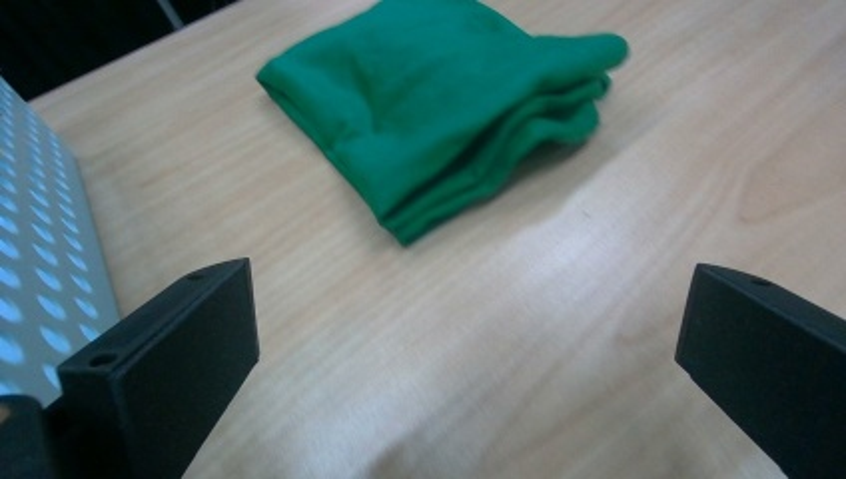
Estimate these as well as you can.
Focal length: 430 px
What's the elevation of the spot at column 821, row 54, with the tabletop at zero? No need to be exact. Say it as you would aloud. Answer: Zero inches
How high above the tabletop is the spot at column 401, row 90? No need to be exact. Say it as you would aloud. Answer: One inch
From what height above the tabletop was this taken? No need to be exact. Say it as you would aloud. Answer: Five inches
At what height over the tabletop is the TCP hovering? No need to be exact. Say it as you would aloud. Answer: One inch
